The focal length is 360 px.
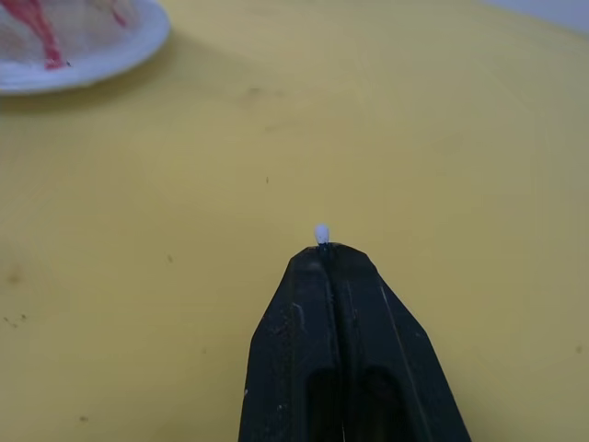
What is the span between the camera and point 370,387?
0.193 feet

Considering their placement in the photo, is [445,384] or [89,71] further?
[89,71]

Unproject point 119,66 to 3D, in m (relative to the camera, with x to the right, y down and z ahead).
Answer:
(-0.082, -0.070, 0.163)

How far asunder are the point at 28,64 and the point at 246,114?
0.095m

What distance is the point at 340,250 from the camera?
8.9 cm

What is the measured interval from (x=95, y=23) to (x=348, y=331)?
0.170 meters

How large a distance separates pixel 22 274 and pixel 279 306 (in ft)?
0.298

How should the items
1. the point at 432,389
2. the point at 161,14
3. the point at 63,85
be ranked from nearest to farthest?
the point at 432,389, the point at 63,85, the point at 161,14

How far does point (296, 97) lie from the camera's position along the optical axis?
0.626 ft

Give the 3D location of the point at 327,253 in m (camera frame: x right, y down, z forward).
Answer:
(0.008, 0.009, 0.087)

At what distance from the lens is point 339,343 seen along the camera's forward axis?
0.063m

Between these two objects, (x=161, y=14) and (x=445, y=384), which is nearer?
(x=445, y=384)

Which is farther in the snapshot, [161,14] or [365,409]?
[161,14]

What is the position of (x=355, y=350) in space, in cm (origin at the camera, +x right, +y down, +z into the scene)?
(1.0, 2.3, 6.0)

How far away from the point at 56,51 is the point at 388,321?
0.170 meters

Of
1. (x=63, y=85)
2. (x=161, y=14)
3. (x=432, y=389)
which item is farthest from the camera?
(x=161, y=14)

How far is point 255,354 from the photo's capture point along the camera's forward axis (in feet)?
0.205

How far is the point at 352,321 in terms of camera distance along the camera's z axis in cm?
6.5

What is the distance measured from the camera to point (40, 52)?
5.78 inches

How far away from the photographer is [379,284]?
0.075m

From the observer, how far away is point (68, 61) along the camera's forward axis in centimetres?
15.2

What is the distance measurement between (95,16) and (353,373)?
0.176m

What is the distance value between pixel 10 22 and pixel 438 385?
191 mm
